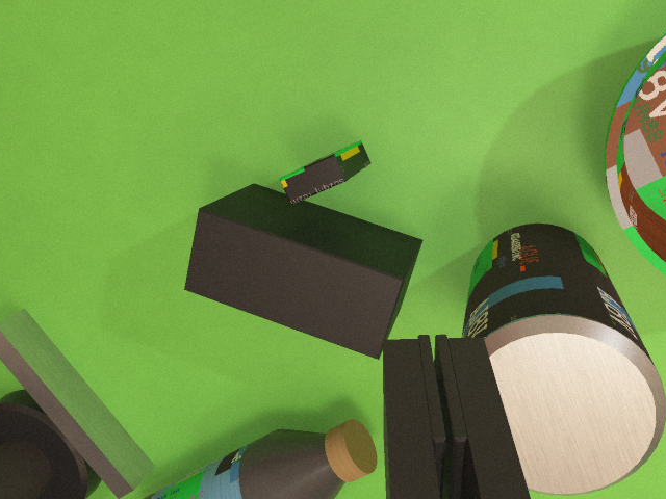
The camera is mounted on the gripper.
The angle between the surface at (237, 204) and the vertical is 0°.
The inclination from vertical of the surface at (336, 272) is 90°.
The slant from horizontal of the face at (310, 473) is 32°.
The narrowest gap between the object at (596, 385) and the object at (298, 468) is 8.9 centimeters.
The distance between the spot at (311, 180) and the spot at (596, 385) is 14.0 centimeters.
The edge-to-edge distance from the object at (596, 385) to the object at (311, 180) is 7.1 centimeters.
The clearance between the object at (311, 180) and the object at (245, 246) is 1.2 centimeters.
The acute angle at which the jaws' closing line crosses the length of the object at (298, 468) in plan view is 33°.
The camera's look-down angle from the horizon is 67°.
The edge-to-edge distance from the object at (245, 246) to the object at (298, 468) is 6.3 centimeters.
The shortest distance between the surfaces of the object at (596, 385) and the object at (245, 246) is 2.9 centimeters.
